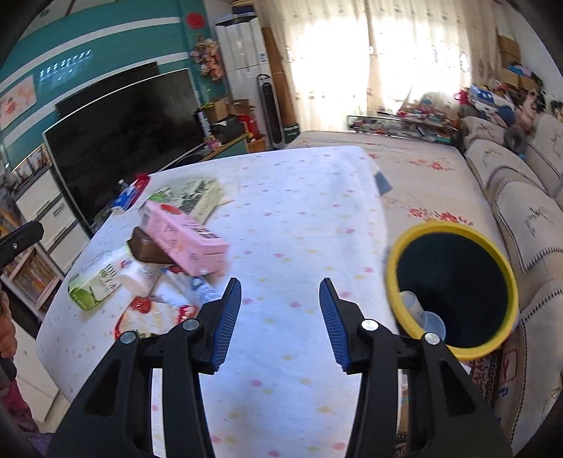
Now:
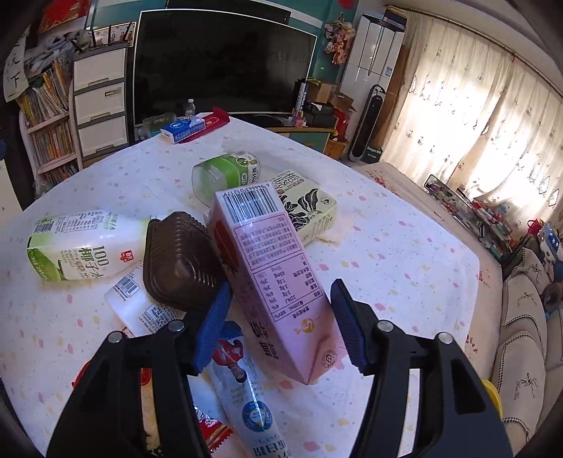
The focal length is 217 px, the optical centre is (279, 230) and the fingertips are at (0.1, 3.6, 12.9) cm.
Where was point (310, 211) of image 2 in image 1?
[202, 191]
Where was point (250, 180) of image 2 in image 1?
[170, 199]
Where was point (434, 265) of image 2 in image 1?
[311, 172]
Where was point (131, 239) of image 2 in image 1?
[122, 253]
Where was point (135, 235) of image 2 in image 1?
[123, 251]
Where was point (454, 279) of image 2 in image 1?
[335, 171]
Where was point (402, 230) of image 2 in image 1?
[277, 168]
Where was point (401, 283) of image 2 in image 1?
[285, 196]
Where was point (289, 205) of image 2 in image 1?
[189, 196]
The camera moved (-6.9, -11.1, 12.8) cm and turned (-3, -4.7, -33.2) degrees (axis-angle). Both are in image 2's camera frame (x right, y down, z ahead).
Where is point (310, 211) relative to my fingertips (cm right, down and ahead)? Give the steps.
Same point in image 1: (202, 191)
Lens distortion: too large to triangulate
Estimated depth ≈ 20.5 cm
Right of the camera = (x - centre x) · depth / focal length = (310 - 279) · 20.5 / 217 = 2.9 cm
Down from the camera = (y - centre y) · depth / focal length = (211 - 230) · 20.5 / 217 = -1.8 cm
From the fingertips = (right, down, depth) - fingertips = (2.9, -1.8, 20.5) - (0.1, 3.6, 12.9) = (2.8, -5.4, 7.6) cm
Would the fingertips close on that exact spot? no
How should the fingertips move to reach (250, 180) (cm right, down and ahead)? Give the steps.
Same point in image 1: (170, 199)
Lens distortion: too large to triangulate
Estimated depth ≈ 24.4 cm
Right of the camera ≈ -3.4 cm
Down from the camera ≈ -5.7 cm
From the fingertips = (right, down, depth) - fingertips = (-3.4, -5.7, 24.4) - (0.1, 3.6, 12.9) = (-3.5, -9.3, 11.5) cm
Would the fingertips close on that exact spot? no
